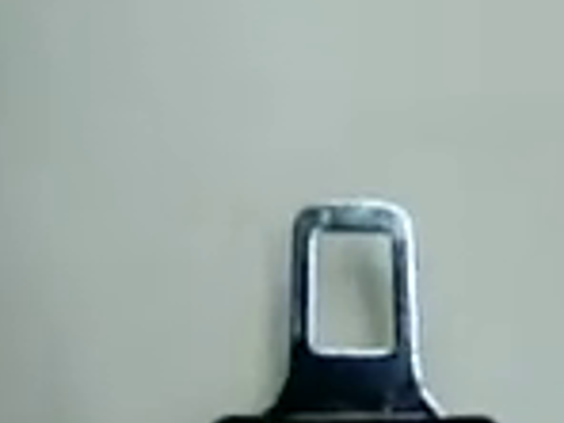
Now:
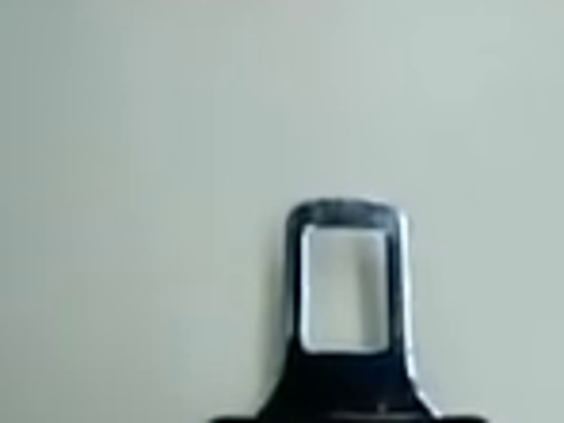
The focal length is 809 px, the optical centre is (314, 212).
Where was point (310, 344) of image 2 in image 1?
moved
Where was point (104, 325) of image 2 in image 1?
[48, 178]
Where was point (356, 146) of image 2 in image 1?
[243, 14]
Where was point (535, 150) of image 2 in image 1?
out of view
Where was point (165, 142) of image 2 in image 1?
[84, 36]
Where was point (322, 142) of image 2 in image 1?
[214, 15]
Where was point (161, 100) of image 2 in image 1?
[77, 8]
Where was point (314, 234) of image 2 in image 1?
moved
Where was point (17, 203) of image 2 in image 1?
out of view
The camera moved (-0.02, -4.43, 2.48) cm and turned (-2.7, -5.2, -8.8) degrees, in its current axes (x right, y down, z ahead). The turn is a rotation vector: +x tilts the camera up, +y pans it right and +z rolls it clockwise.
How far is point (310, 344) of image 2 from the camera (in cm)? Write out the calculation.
In image 1: it moved, so can't triangulate
Estimated depth ≈ 14.5 cm
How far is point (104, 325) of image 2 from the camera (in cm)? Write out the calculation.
In image 1: (48, 178)
Lens distortion: too large to triangulate
Estimated depth ≈ 14.8 cm
